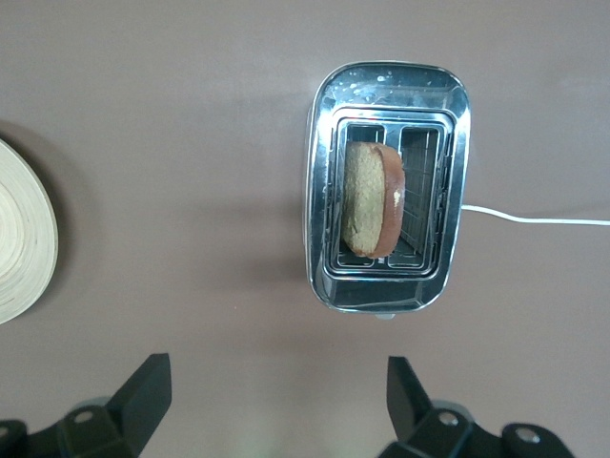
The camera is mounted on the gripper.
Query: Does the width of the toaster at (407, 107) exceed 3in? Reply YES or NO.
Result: YES
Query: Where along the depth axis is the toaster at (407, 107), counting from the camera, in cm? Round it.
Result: I'd say 34cm.
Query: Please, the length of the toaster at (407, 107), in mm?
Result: Maybe 248mm.
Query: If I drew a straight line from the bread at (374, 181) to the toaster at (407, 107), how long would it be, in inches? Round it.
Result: I get 3in.
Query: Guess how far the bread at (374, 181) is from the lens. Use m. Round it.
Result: Around 0.32m.
